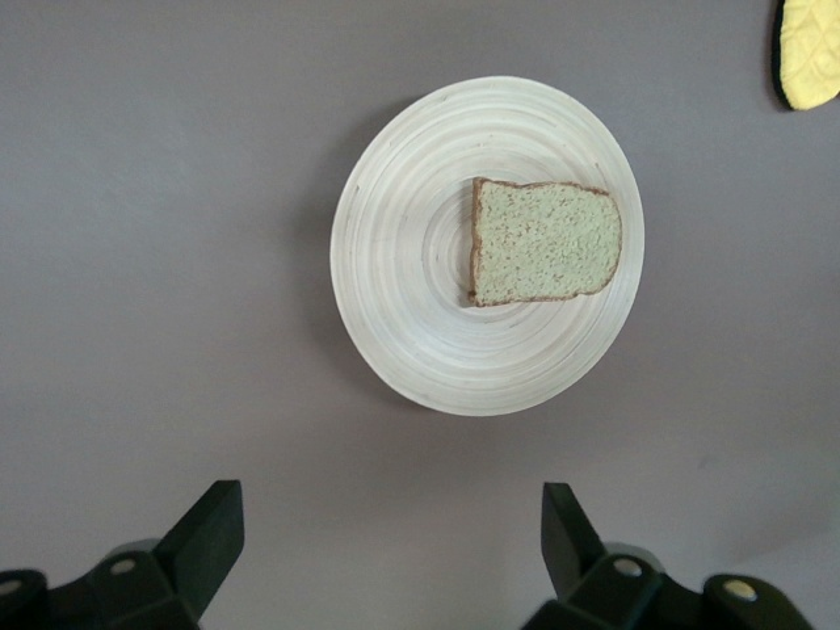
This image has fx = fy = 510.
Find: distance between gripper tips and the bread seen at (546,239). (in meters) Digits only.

0.360

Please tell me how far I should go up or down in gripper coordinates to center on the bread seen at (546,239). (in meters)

up 0.110

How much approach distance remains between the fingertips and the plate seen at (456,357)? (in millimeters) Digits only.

324

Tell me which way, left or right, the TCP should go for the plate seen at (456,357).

right

